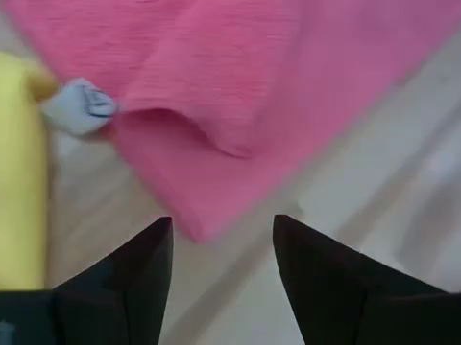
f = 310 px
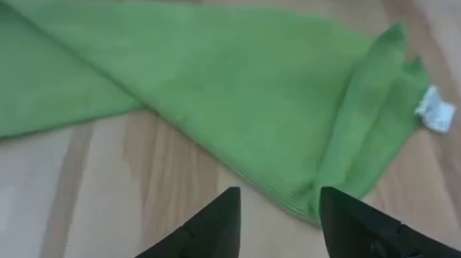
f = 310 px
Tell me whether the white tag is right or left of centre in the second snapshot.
Right.
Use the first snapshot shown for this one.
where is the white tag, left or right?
Left.
